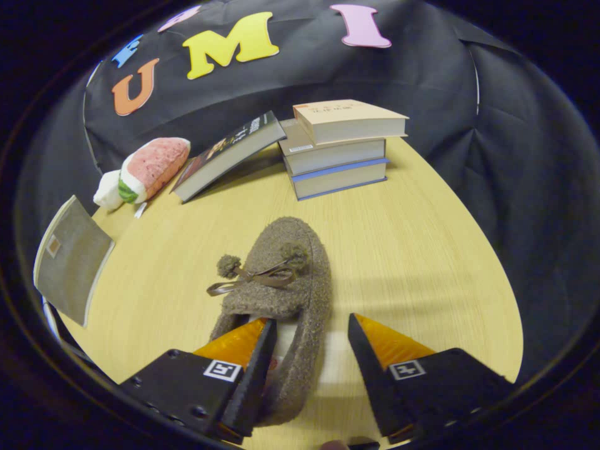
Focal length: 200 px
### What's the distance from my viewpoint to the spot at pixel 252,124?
15.0 inches

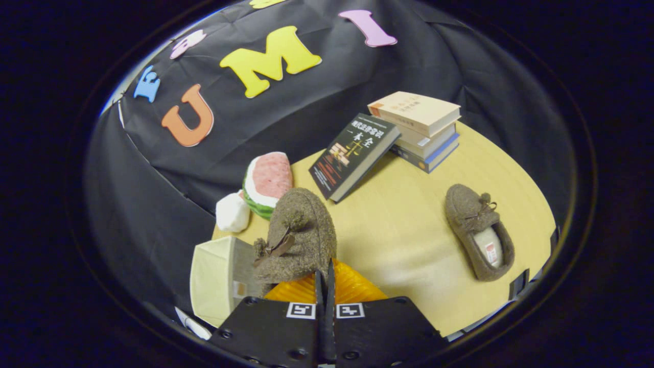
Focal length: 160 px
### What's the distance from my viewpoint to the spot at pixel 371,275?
10.6 inches

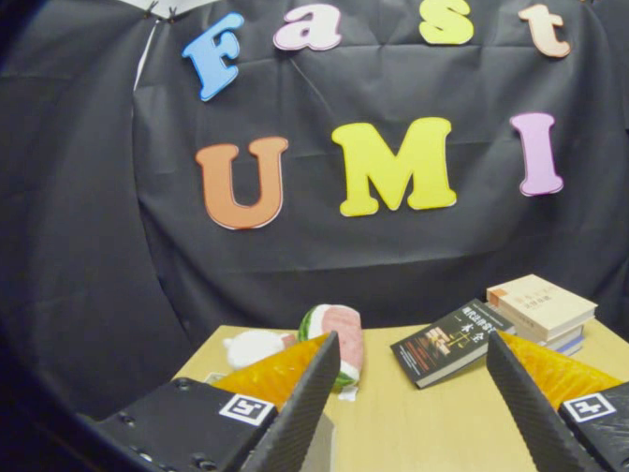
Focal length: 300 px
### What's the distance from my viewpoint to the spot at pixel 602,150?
25.1 inches

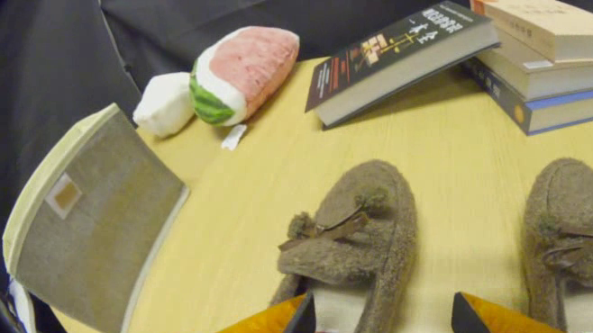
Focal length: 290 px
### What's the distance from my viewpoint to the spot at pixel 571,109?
8.4 inches

